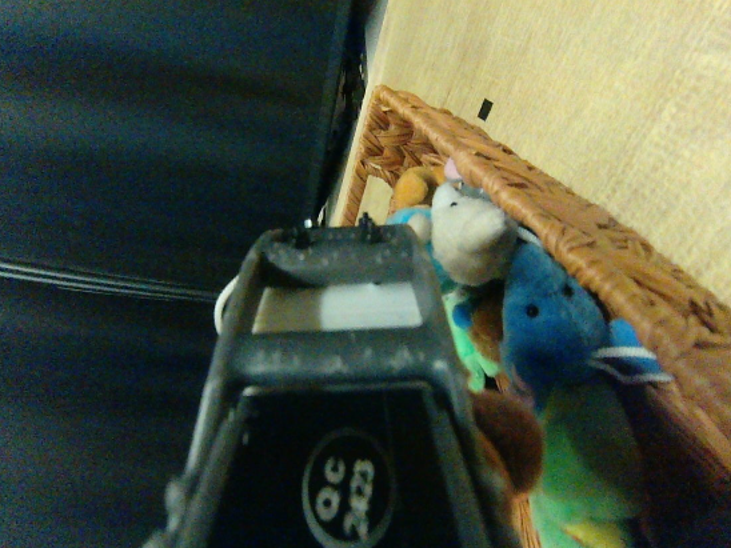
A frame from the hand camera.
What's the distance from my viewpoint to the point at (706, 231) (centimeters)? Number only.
13.7
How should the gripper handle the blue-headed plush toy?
Gently, by its soft body.
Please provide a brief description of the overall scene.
A dark gripper marked "QC 2423" extends over a brown woven basket holding several colourful plush toys. The basket rests on a light surface with a wood-like grain, and a large dark area fills the left side of the view. The image is somewhat grainy and dimly lit.
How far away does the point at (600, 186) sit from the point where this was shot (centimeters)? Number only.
17.3
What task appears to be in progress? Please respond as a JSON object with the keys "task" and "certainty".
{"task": "picking up or placing plush toys at a woven basket", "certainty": "moderate"}
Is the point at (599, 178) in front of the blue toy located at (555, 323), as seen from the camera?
no
